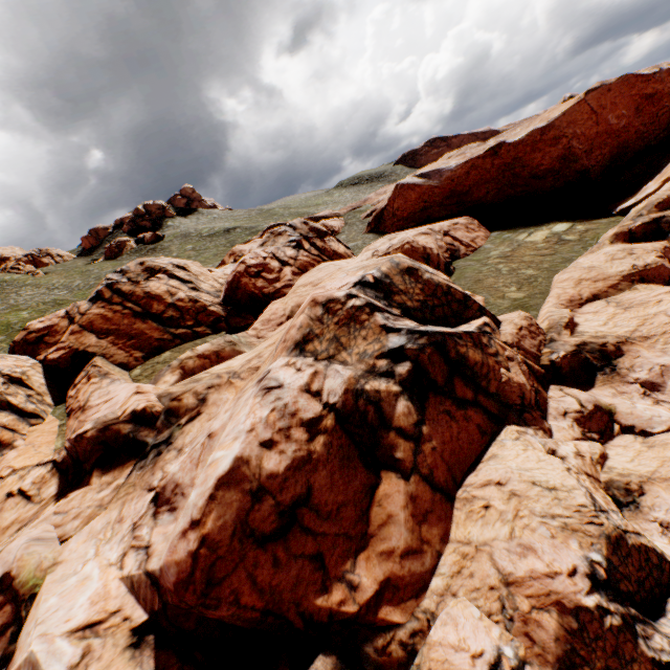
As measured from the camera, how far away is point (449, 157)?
153 feet

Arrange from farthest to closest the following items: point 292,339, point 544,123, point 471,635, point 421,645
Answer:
point 544,123
point 292,339
point 421,645
point 471,635

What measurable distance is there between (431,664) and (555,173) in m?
44.1

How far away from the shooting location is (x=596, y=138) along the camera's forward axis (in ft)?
113

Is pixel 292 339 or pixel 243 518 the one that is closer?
pixel 243 518

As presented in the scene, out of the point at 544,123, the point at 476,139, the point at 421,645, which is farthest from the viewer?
the point at 476,139

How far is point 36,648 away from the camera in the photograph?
7953 millimetres

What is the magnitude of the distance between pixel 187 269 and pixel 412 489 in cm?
3226

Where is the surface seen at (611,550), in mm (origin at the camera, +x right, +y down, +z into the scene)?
(5431, 4219, 6570)

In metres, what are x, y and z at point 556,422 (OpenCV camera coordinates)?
(7.78, 3.07, 11.77)

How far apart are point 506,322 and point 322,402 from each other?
943 cm

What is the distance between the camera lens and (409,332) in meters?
11.1

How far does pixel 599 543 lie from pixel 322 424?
251 inches

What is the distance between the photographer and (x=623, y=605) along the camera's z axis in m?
6.13

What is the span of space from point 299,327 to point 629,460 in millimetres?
11454

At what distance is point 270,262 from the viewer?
1244 inches

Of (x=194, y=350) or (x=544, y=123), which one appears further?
(x=544, y=123)

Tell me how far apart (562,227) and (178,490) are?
34366mm

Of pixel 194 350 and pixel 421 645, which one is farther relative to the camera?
pixel 194 350

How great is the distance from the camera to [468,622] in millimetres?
6812

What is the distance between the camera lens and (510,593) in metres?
6.66

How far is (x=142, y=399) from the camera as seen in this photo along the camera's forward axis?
55.6 ft

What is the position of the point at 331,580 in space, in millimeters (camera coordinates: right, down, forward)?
(-85, 5708, 7789)
